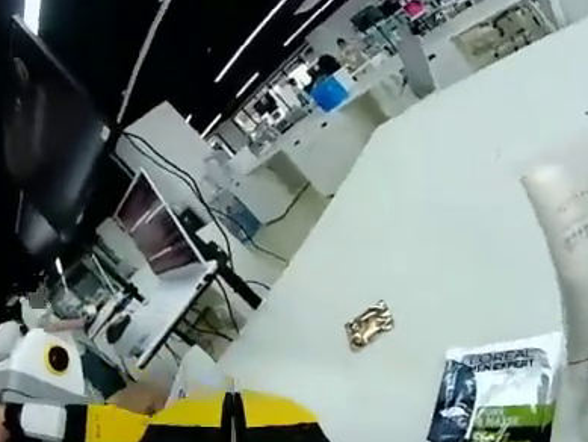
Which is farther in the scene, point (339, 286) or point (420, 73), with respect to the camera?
point (420, 73)

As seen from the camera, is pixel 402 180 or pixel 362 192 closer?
pixel 402 180

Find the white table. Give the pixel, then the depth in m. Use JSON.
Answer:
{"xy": [464, 130], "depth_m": 0.617}

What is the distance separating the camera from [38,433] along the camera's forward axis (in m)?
0.105

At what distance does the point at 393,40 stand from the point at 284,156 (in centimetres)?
271.5

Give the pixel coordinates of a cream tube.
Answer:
(575,229)

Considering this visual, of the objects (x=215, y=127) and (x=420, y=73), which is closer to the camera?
(x=420, y=73)

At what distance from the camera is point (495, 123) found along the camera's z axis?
539mm

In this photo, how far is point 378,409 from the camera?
0.269 meters

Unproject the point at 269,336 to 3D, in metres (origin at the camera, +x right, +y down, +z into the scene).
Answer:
(-0.038, 0.199, 0.524)

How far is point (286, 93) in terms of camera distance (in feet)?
17.392

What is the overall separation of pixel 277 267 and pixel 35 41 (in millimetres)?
2514

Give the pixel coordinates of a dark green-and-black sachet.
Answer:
(492,426)

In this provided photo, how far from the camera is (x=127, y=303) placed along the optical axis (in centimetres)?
123.3

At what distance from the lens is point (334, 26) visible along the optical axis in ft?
15.877

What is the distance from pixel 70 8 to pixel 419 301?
2904 mm

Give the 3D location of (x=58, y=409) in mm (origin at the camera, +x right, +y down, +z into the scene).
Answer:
(-130, 107, 119)

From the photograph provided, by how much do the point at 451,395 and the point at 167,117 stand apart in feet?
15.903

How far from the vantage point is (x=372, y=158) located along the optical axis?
92.2 cm

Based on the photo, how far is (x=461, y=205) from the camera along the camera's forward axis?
443 mm
